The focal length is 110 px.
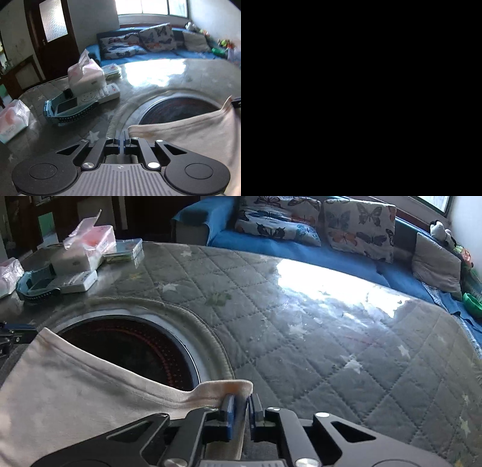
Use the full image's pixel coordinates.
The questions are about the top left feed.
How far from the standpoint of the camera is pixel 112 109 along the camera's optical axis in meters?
0.23

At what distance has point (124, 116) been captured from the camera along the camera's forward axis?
21.3 cm

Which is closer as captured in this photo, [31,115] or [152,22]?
[31,115]

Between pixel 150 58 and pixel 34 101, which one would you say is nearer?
pixel 34 101

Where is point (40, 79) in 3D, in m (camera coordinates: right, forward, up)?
(-1.688, 1.848, 0.554)

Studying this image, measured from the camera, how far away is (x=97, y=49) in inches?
52.11

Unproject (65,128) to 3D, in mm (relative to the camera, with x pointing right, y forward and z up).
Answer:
(-113, 207, -46)

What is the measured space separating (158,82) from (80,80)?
20.1 centimetres

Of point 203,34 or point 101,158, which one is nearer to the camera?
point 101,158

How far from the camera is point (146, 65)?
373 millimetres

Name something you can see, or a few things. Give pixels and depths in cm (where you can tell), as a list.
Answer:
- tissue pack (13, 120)
- cream-white garment (196, 135): 15.5 cm

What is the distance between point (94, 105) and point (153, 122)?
0.12 meters

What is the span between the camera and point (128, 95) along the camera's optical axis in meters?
0.26

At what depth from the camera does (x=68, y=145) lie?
0.579ft

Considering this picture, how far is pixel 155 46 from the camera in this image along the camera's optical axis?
1.53m

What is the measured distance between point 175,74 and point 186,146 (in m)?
0.24

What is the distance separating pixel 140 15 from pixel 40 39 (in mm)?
2198

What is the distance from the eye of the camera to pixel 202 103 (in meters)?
0.21
